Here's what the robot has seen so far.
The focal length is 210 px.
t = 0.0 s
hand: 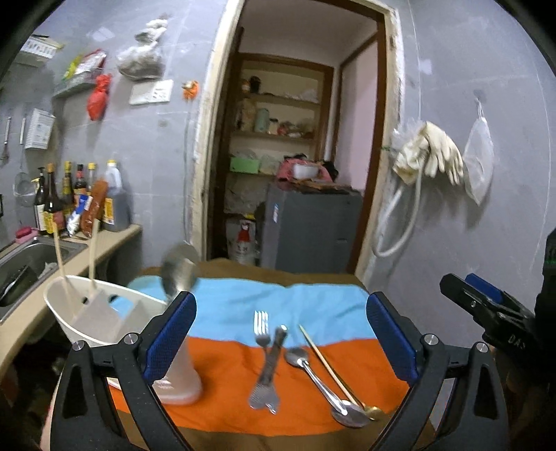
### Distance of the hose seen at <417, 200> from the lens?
63.6 cm

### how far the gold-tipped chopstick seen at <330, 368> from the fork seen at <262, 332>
12.4 cm

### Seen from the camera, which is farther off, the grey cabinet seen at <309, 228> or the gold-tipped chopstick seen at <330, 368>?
the grey cabinet

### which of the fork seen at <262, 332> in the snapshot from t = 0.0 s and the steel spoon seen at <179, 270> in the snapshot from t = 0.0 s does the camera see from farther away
the fork

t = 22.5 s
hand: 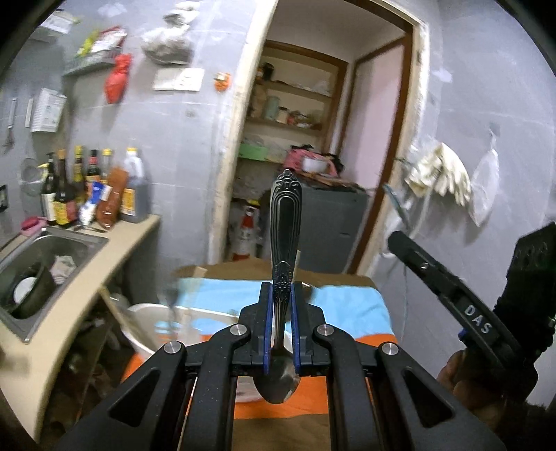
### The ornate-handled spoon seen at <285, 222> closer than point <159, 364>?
no

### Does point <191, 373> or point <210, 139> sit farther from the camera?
point <210, 139>

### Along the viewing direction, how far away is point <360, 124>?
142.0 cm

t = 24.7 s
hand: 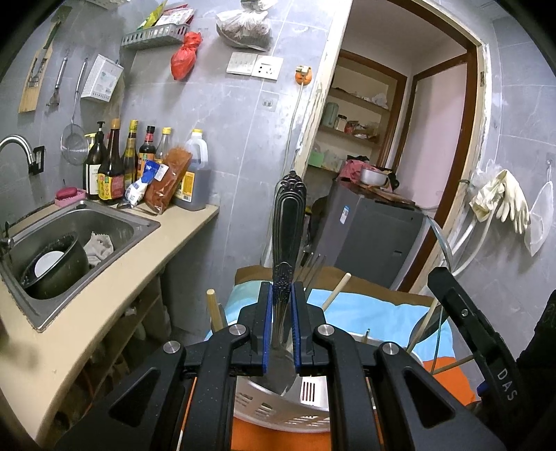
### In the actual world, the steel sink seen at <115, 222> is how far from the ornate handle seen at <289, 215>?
59.3 cm

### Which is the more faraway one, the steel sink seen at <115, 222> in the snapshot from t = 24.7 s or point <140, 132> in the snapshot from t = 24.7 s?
point <140, 132> in the snapshot from t = 24.7 s

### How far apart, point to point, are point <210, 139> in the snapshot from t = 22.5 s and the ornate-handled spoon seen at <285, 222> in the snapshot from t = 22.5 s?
65.9 cm

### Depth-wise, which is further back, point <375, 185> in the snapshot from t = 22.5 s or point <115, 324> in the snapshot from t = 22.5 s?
point <375, 185> in the snapshot from t = 22.5 s

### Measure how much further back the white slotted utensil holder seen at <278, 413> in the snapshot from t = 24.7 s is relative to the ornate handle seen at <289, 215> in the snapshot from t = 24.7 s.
2.2 cm

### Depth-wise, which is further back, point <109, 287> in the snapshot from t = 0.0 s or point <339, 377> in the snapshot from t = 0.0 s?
point <339, 377> in the snapshot from t = 0.0 s

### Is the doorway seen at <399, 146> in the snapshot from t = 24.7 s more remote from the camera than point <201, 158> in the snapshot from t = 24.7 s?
yes

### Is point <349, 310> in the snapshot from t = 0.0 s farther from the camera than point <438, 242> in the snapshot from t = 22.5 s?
no

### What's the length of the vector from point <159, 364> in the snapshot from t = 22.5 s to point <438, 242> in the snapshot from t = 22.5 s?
92.9 cm

